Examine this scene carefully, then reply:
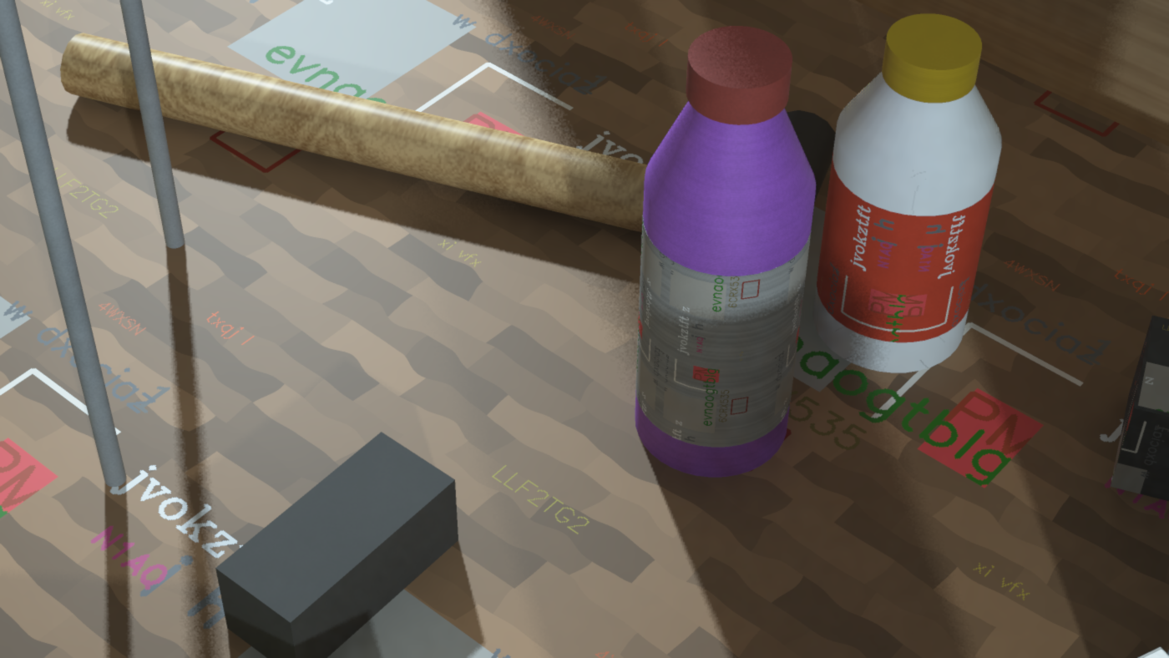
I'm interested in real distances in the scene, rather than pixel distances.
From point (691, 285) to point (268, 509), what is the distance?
0.526 ft

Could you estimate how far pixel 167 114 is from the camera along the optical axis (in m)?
0.77

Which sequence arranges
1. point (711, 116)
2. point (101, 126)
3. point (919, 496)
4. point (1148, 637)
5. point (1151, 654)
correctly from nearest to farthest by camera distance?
point (1151, 654)
point (711, 116)
point (1148, 637)
point (919, 496)
point (101, 126)

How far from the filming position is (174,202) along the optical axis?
2.344 ft

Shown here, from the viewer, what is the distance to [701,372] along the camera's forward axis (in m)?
0.62

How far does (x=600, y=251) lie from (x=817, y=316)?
8.7cm

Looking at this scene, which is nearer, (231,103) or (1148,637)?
(1148,637)

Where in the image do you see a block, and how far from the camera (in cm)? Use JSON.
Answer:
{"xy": [339, 553], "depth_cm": 58.8}

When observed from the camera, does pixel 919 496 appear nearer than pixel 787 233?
No

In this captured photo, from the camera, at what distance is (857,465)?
0.65 meters

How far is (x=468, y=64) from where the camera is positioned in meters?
0.81

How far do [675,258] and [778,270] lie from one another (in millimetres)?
31

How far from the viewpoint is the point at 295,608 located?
1.880ft

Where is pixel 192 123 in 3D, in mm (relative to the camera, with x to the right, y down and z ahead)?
(-155, -81, 774)

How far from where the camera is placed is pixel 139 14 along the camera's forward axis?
65.6 centimetres

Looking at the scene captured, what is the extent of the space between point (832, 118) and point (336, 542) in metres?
0.30

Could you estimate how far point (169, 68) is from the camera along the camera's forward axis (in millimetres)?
765

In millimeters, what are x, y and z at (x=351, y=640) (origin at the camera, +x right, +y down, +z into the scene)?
(-71, 96, 601)
